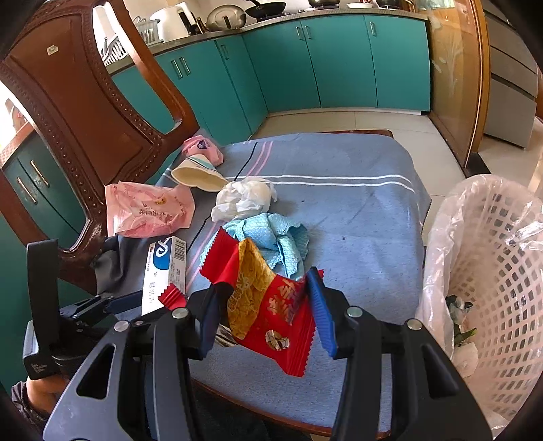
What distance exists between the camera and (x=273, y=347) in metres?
0.094

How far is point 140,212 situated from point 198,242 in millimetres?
95

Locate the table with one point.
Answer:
(356, 217)

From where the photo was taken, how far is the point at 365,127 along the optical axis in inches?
45.12

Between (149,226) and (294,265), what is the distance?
0.666 ft

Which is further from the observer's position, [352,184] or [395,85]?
[395,85]

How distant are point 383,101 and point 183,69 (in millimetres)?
1303

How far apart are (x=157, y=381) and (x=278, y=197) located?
0.249 meters

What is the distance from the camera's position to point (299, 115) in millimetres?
1465

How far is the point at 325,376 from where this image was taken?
0.400 ft

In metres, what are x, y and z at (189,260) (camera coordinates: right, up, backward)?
(-0.102, -0.051, -0.250)

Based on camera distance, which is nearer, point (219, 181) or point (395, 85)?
point (219, 181)

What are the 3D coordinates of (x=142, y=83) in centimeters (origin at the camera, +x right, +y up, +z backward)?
(-46.7, 50.2, -54.0)

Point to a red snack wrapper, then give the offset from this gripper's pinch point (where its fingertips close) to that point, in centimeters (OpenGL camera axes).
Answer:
(272, 326), offset (0.0, -1.8, 3.1)

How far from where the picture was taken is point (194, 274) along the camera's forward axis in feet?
0.763

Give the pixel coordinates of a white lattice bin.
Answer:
(492, 288)

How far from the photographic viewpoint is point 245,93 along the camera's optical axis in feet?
3.945

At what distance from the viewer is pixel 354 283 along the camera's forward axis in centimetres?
16.7

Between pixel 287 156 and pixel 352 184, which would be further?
pixel 287 156

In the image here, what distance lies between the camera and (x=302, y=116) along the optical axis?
4.702 feet
